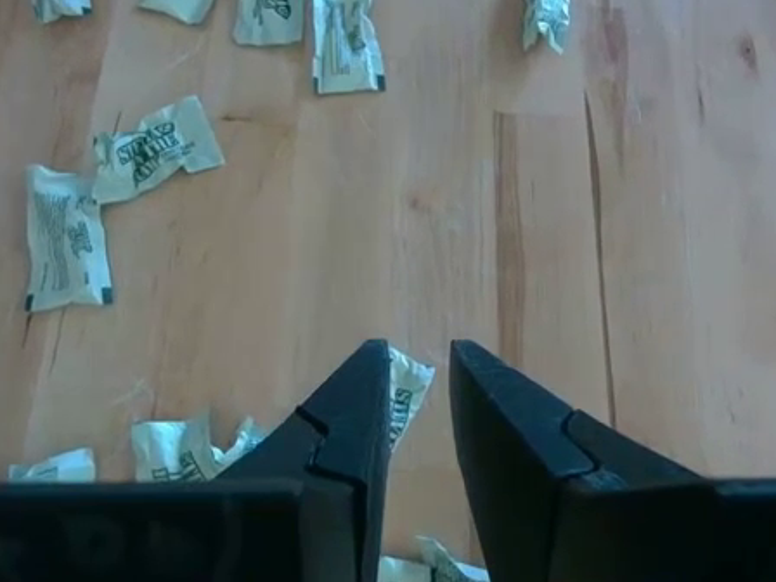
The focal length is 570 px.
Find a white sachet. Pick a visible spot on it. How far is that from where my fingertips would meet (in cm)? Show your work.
Where the fingertips would meet: at (430, 370), depth ≈ 10.9 cm
White sachet: at (66, 245), depth ≈ 22.0 cm
Forward = object depth - fingertip depth = 22.0 - 10.9 = 11.1 cm
Right of the fingertips ≈ -13.2 cm
Down from the fingertips ≈ -3.0 cm
Straight-line distance = sqrt(forward^2 + right^2 + down^2) = sqrt(11.1^2 + (-13.2)^2 + (-3.0)^2) = 17.5 cm
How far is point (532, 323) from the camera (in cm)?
22.8
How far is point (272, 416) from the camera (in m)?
0.212
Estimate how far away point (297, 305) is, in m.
0.225
